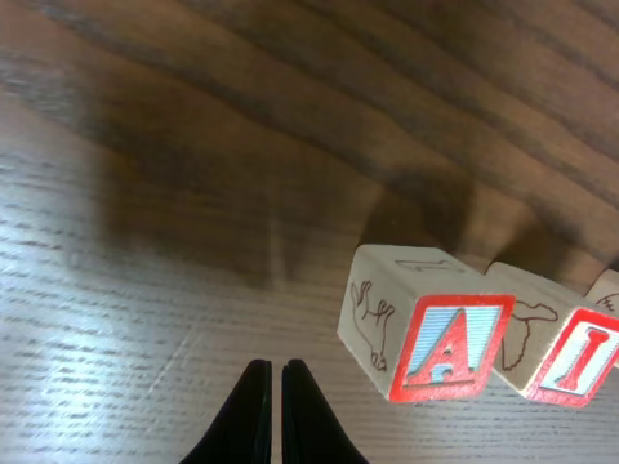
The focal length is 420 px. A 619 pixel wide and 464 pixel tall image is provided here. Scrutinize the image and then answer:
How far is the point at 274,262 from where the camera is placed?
113 mm

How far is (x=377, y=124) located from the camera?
0.361ft

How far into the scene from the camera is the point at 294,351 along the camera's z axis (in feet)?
0.414

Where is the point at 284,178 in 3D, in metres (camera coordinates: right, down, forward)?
(-0.007, -0.013, 0.106)

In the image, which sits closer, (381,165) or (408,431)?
(381,165)

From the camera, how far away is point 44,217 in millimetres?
88

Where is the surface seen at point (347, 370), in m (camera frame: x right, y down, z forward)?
(0.012, 0.045, 0.137)

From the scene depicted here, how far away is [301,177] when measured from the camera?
0.352ft

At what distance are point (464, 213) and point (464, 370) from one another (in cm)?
4.7

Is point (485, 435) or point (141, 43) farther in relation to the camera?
point (485, 435)

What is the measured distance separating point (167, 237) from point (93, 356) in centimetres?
3.7

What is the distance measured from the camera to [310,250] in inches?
4.57

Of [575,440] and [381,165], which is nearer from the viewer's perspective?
[381,165]

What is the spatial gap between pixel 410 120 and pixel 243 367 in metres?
0.084

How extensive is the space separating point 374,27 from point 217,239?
64 millimetres

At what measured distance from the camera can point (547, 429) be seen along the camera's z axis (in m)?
0.191

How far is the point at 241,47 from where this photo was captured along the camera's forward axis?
0.300ft

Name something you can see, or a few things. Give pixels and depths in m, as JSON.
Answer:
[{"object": "bench", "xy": [14, 297], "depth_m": 0.092}, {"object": "block", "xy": [426, 347], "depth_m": 0.102}]
